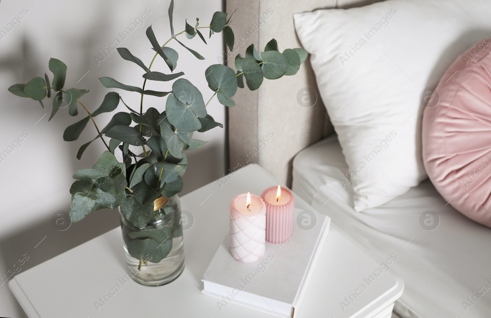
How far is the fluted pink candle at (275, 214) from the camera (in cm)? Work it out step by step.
Edges: (275, 186), (282, 243)
Physical size: about 10.7 cm
Apparent size = sqrt((282 - 275)^2 + (243 - 186)^2) = 57 px
Focal length: about 370 px
Depth = focal length * physical size / apparent size = 370 * 10.7 / 57 = 69.5 cm
